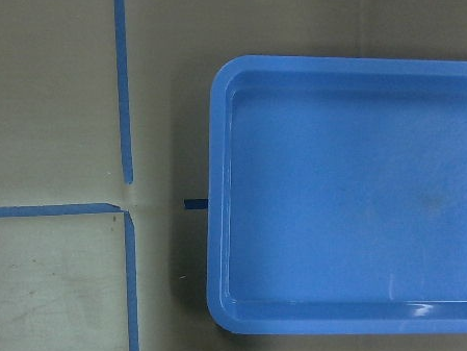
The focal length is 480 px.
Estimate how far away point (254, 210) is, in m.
0.491
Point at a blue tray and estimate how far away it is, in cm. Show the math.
Position in the image: (360, 182)
Edges: (359, 59), (359, 332)
Span in pixels = 332 - 59 = 273 px
Real span ≈ 26.3 cm
Distance from the camera = focal length · real span / span in pixels = 480 · 26.3 / 273 = 46.2 cm
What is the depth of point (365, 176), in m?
0.493
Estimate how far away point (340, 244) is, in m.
0.498
